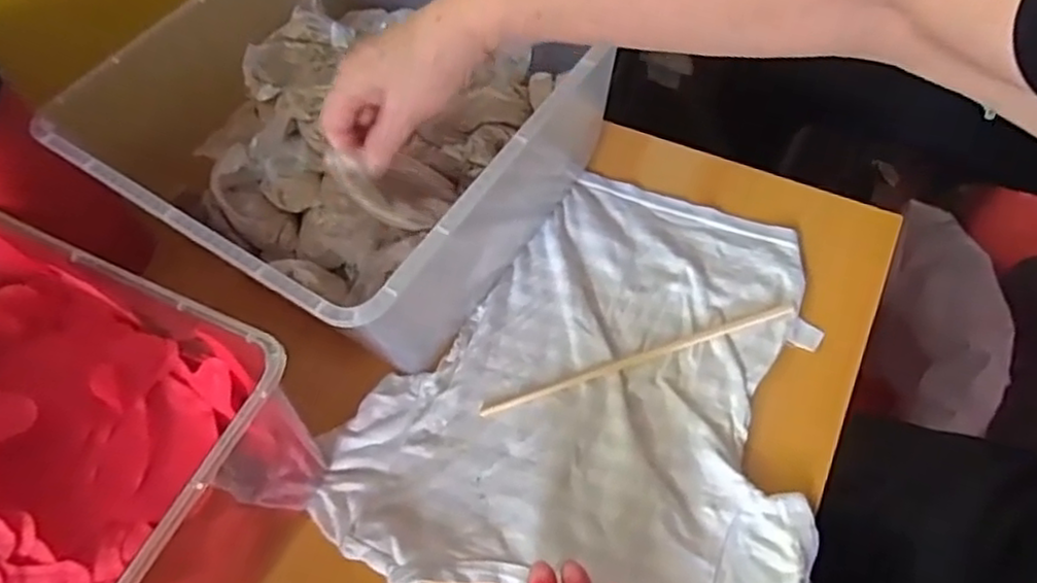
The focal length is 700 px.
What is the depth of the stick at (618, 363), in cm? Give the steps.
Edges: (477, 411), (795, 308)
True size ≈ 22.9 cm
Size in the image = √((795 − 477)² + (411 − 308)²) = 334 px
Distance = focal length × true size / size in the image = 700 × 22.9 / 334 = 48.0 cm
